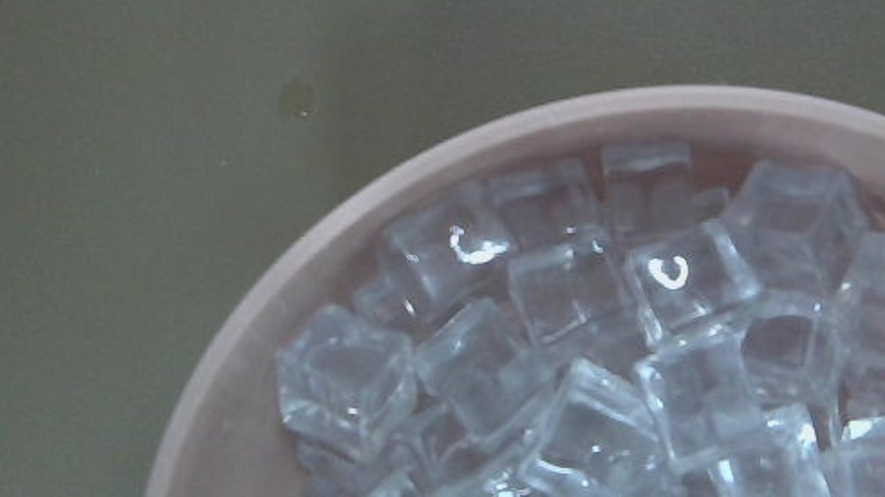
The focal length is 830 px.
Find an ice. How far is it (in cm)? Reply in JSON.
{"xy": [347, 394], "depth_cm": 17.9}
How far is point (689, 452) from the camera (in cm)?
18.7
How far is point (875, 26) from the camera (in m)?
0.235
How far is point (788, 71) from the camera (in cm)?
23.7
